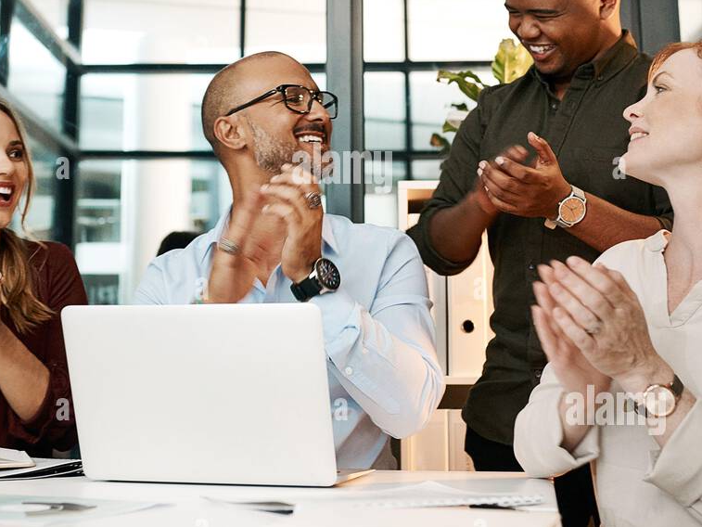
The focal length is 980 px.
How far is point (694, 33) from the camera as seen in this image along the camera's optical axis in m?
2.87

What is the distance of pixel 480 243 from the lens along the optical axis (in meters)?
2.33

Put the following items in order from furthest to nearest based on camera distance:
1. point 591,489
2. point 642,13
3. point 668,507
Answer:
point 642,13
point 591,489
point 668,507

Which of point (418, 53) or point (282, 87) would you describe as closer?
point (282, 87)

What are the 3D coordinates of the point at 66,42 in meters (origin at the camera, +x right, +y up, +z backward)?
(-0.86, 0.67, -2.93)

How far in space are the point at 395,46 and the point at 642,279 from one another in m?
1.40

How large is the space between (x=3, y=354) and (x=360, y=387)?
76 cm

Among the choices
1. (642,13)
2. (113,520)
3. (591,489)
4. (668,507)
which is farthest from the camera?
(642,13)

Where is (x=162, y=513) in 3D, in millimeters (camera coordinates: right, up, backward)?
(-224, -297, -1179)

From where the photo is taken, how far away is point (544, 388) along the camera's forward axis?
164 centimetres

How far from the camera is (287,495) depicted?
4.41 ft

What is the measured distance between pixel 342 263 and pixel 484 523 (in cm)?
120

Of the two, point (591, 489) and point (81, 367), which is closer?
point (81, 367)

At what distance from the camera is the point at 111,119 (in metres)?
2.91

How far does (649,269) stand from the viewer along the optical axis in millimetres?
1731

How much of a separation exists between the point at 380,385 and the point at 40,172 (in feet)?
4.97

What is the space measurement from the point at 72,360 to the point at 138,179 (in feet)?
4.83

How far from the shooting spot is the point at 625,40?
2.37 meters

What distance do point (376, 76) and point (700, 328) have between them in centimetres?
153

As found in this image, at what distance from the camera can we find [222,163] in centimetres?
276

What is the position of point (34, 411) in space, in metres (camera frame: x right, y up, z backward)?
(-0.68, -0.32, -2.11)

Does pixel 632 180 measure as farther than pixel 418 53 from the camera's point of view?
No

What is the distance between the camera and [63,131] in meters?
2.91
